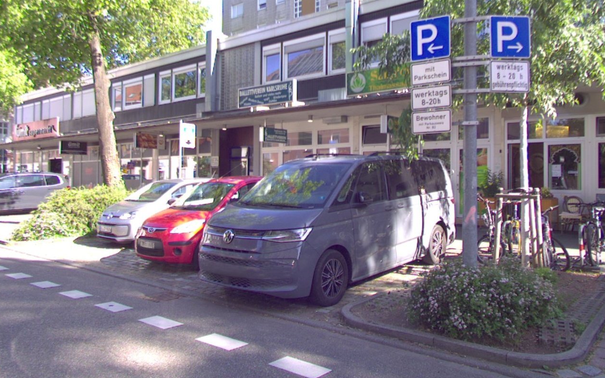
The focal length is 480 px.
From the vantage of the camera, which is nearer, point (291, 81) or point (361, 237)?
point (361, 237)

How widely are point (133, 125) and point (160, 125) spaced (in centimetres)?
256

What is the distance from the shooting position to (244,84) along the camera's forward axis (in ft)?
64.6

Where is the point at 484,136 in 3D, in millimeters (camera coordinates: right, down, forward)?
(14580, -4087, 37781)

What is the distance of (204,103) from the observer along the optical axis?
2142 centimetres

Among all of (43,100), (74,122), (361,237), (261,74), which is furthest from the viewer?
(43,100)

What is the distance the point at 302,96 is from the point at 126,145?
486 inches

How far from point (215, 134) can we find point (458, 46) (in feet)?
55.6

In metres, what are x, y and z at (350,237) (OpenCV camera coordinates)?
(0.60, 0.59, 5.98)

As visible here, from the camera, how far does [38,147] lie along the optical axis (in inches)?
1198

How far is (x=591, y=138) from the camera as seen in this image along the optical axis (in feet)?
38.2

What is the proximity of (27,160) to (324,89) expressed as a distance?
26.8 metres

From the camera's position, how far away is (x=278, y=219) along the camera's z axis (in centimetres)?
561

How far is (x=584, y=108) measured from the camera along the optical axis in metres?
11.7

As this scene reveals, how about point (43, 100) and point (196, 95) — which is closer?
point (196, 95)

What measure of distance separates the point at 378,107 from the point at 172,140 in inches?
482

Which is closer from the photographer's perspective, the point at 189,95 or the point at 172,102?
the point at 172,102

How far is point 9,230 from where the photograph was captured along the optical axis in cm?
1447

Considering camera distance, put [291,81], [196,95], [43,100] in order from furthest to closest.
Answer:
[43,100]
[196,95]
[291,81]

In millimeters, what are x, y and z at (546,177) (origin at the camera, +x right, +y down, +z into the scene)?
(6328, -287, 12283)

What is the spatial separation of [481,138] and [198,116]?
25.5 m

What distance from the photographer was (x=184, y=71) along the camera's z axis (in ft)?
73.5

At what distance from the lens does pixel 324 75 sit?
55.7ft
